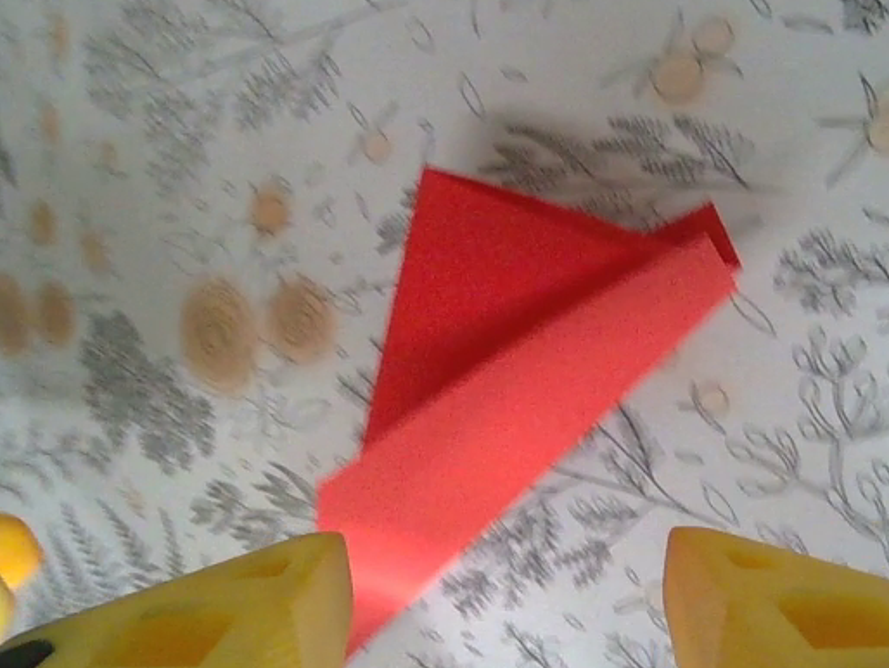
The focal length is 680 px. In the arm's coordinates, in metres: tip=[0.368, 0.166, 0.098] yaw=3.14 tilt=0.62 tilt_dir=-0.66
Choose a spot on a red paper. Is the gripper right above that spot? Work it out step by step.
Red paper: at (535, 310)
Spot straight below the gripper: (673, 426)
Gap right in the picture ≈ -0.028 m
Gap up in the picture ≈ 0.029 m
Picture right, in the arm's axes = (cos(yaw), sin(yaw)) = (cos(3.14), sin(3.14)) = (-1.000, 0.002)
Picture up, in the arm's axes = (-sin(yaw), cos(yaw)) = (-0.002, -1.000)
Move = gap right * picture right + gap up * picture up = -0.028 * (-1.000, 0.002) + 0.029 * (-0.002, -1.000) = (0.028, -0.029) m
Target = tip + move = (0.368, 0.166) + (0.028, -0.029) = (0.396, 0.137) m
Distance to move = sqrt(0.028^2 + (-0.029)^2) = 0.040 m
Lined up (within 0.02 m)? 0.040 >= 0.02, so no
